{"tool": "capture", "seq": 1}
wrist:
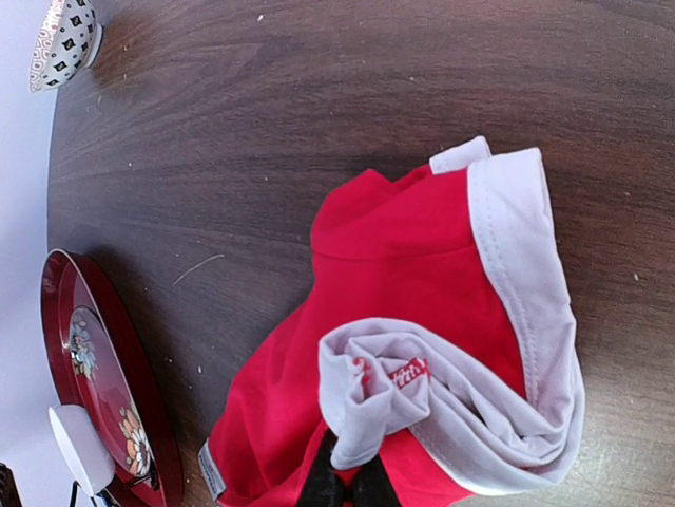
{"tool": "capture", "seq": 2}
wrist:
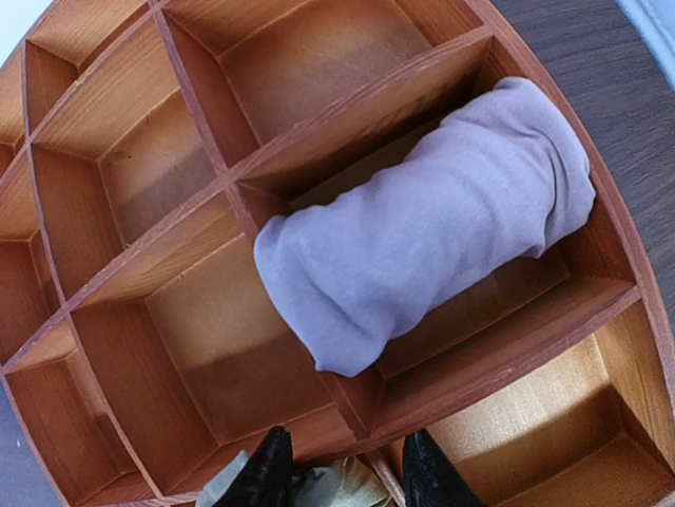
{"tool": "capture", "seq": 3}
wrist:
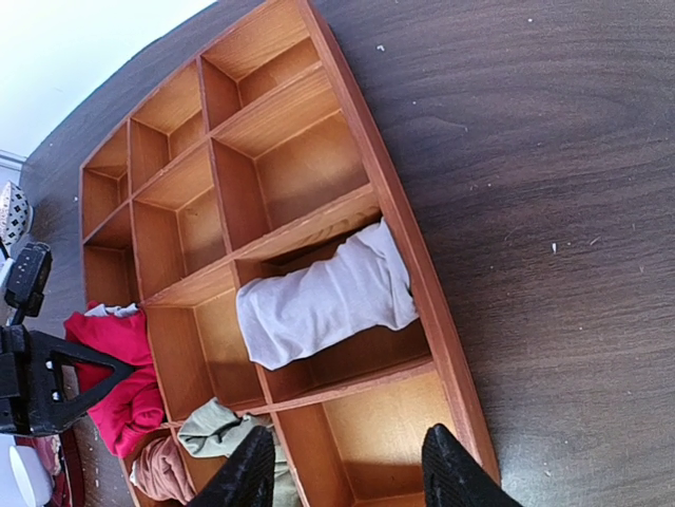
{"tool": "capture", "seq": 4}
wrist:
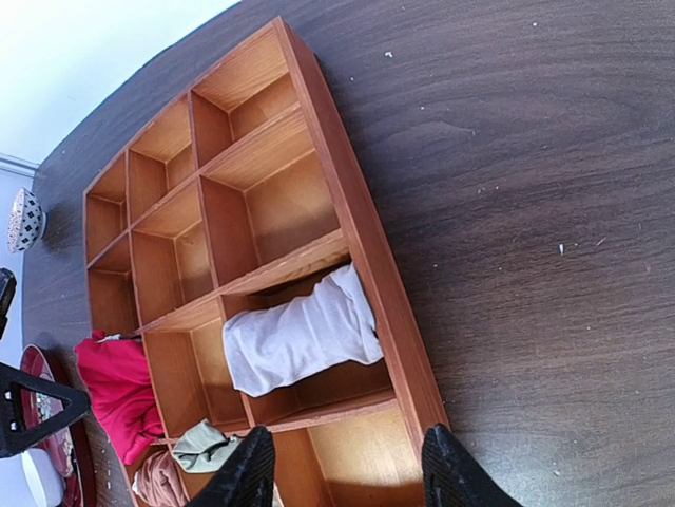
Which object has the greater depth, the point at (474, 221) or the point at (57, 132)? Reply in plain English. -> The farther one is the point at (57, 132).
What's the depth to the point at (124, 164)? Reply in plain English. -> Roughly 29.3 centimeters from the viewpoint.
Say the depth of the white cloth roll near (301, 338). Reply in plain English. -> It's roughly 17.0 centimeters from the lens.
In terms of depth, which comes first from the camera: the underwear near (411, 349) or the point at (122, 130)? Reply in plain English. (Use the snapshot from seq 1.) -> The underwear near (411, 349).
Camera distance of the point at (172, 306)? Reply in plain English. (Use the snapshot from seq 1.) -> That's 20.6 centimeters.
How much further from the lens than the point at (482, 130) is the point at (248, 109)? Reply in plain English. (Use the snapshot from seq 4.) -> About 8.0 centimeters further away.
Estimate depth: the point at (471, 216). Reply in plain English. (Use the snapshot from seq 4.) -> 19.0 centimeters, roughly.
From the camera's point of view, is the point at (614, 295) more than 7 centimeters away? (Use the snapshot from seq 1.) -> yep
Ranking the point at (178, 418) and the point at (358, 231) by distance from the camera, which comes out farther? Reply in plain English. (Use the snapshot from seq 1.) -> the point at (178, 418)
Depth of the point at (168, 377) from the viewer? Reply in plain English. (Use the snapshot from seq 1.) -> About 22.0 centimeters from the camera.
